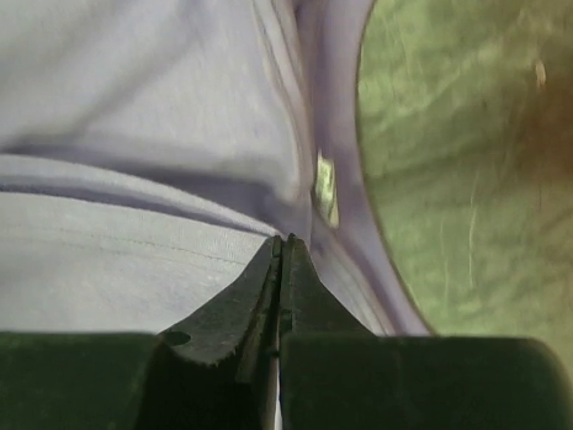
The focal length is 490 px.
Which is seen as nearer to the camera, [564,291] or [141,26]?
[141,26]

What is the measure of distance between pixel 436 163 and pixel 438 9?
0.06 m

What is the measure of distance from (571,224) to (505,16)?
0.08 meters

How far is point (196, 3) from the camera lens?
0.16m

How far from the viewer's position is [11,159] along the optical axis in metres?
0.19

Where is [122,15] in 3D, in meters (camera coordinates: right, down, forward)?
(-0.057, -0.070, 0.167)

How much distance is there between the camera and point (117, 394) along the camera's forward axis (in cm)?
3.2

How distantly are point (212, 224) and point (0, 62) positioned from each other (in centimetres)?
9.8

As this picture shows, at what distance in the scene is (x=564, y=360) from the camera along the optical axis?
0.20m

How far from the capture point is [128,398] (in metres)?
0.03

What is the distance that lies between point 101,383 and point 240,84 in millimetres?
151

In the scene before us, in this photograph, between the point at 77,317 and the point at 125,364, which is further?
the point at 77,317

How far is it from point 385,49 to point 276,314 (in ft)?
0.38

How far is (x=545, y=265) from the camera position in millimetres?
191

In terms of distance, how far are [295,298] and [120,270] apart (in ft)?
0.39

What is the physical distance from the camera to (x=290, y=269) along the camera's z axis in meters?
0.12

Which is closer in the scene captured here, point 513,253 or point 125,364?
point 125,364

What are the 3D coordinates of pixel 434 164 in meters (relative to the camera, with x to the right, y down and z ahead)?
(0.056, -0.019, 0.183)

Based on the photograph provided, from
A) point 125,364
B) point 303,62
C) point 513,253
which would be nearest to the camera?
point 125,364

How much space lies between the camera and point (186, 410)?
0.146 ft

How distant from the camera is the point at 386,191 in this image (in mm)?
189

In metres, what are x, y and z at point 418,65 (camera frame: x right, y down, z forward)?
(0.048, -0.054, 0.171)

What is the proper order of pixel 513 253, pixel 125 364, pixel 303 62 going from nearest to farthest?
pixel 125 364 < pixel 303 62 < pixel 513 253
